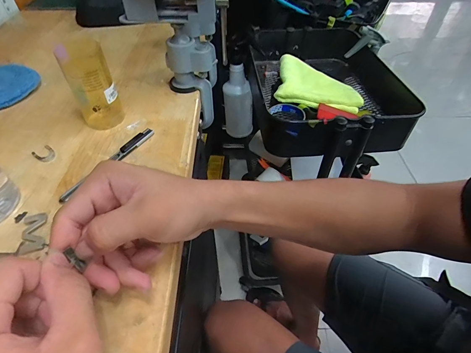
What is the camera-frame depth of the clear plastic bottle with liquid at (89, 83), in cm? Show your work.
Edges: (72, 39), (113, 127)
Real span parallel to the image plane ~ 12.3 cm
Apparent span = sqrt((113 - 72)**2 + (127 - 39)**2) = 97 px
Focal length ~ 290 px
Distance = focal length * real span / apparent span = 290 * 12.3 / 97 = 36.8 cm
